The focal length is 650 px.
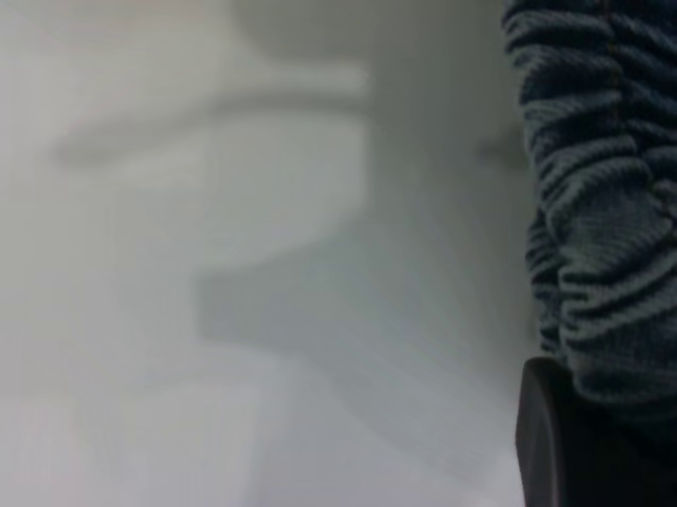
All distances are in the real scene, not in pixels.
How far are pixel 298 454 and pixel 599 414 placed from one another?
9.4 cm

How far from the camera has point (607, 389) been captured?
0.105 m

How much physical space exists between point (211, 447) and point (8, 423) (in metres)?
0.053

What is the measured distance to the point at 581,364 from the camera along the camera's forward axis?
0.106 m

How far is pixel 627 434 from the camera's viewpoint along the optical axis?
101mm

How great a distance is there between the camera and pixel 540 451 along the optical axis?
112mm

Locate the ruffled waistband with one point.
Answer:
(598, 210)

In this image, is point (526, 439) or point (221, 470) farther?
point (221, 470)

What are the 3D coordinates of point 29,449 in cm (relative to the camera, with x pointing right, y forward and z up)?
(-8.4, 17.5, -5.0)

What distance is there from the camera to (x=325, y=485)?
178 mm

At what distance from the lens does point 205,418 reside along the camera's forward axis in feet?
0.572

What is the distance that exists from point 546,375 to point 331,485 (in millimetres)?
83

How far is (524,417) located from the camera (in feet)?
0.416

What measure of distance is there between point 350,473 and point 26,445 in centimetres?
8.7

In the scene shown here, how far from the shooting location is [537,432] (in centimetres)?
11.3

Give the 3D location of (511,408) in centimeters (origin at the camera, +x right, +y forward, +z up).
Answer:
(4.4, 17.4, -3.9)
